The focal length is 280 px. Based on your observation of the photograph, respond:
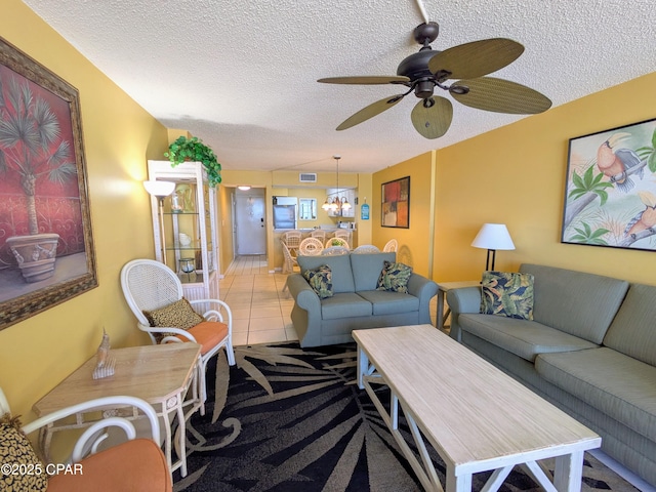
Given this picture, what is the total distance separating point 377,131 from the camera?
325 centimetres

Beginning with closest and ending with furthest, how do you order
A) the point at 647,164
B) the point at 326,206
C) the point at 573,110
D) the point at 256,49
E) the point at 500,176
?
the point at 256,49 → the point at 647,164 → the point at 573,110 → the point at 500,176 → the point at 326,206

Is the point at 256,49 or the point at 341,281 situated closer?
the point at 256,49

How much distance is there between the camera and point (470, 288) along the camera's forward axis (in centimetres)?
260

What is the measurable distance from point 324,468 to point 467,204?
3301mm

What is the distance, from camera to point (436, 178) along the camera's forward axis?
4.28 m

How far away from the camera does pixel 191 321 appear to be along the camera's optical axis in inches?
87.1

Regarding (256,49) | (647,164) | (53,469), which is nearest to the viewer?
(53,469)

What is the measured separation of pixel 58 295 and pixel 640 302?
135 inches

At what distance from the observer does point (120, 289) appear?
2.06 meters

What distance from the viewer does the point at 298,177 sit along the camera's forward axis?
623 centimetres

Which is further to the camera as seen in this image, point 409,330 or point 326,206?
point 326,206

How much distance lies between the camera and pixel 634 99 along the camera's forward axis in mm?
2010

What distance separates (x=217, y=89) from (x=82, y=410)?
7.03 feet

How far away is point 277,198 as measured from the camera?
7.60m

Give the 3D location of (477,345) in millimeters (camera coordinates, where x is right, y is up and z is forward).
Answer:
(1301, -872, 2424)

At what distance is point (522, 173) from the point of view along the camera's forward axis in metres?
2.86

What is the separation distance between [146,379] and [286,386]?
1132 mm

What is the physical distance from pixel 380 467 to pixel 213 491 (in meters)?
0.85

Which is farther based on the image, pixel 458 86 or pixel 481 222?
pixel 481 222

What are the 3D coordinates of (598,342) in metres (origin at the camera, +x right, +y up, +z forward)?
(1.88, -0.67, 1.93)

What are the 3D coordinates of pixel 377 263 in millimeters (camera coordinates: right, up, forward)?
(624, -225, 3488)

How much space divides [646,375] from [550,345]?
1.39 feet
